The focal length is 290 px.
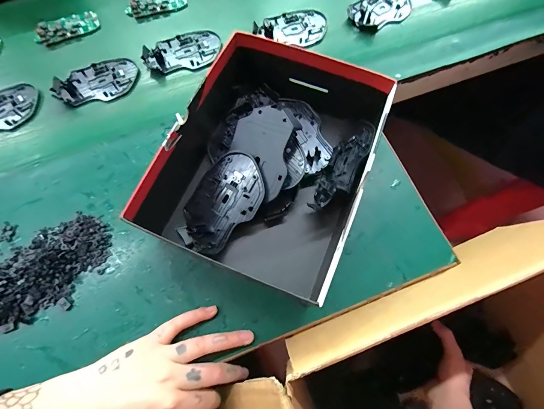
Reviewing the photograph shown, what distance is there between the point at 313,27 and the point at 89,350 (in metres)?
0.52

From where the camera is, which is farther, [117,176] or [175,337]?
[117,176]

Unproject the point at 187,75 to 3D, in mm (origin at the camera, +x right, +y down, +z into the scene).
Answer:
(-125, -189, 426)

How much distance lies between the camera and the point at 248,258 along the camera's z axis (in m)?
0.32

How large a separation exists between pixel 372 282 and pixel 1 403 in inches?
14.00

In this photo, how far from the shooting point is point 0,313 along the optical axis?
303 mm

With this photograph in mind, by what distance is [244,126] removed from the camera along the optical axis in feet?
1.06

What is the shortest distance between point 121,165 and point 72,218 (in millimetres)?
84

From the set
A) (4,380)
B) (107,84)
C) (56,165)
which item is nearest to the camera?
(4,380)

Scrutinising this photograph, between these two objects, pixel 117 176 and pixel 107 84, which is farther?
pixel 107 84

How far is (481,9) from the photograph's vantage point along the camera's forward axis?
462 millimetres

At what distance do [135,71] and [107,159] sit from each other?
0.15 meters

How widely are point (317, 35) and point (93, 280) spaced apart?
17.90 inches

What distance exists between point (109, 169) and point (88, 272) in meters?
0.13

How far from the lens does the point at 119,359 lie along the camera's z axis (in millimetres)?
273

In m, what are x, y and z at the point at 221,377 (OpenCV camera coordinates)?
(-0.048, 0.166, 0.278)

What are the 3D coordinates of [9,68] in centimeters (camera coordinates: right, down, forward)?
(-39.6, -20.4, 43.8)

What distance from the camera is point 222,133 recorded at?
13.59 inches

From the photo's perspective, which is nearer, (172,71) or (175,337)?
(175,337)

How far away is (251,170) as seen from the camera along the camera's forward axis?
31.8cm

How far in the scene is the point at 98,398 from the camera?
248 millimetres

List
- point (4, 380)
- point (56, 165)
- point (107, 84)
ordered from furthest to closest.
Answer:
point (107, 84)
point (56, 165)
point (4, 380)

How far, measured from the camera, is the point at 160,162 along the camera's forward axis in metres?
0.28
